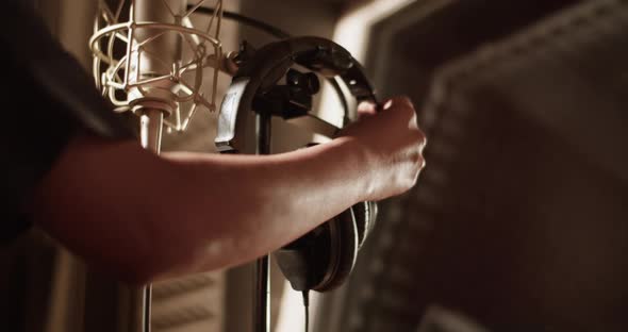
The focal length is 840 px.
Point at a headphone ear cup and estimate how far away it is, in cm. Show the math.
Position in the image: (340, 251)
Endpoints: (330, 289), (350, 209)
Apparent size = √((350 - 330)² + (289 - 209)²) = 82 px
Actual size ≈ 6.8 cm
Depth = focal length · actual size / apparent size = 840 · 6.8 / 82 = 69.7 cm
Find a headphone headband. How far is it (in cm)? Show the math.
Position in the image: (275, 70)
Endpoints: (221, 109), (349, 53)
Apparent size = √((349 - 221)² + (109 - 53)²) = 140 px
Actual size ≈ 11.3 cm
Depth = focal length · actual size / apparent size = 840 · 11.3 / 140 = 67.8 cm
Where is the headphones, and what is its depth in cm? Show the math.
Position in the image: (296, 102)
Endpoints: (279, 43), (332, 287)
Apparent size = √((332 - 279)² + (287 - 43)²) = 250 px
Actual size ≈ 20.9 cm
Depth = focal length · actual size / apparent size = 840 · 20.9 / 250 = 70.2 cm
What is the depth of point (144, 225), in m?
0.504
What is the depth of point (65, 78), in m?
0.502
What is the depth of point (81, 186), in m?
0.496
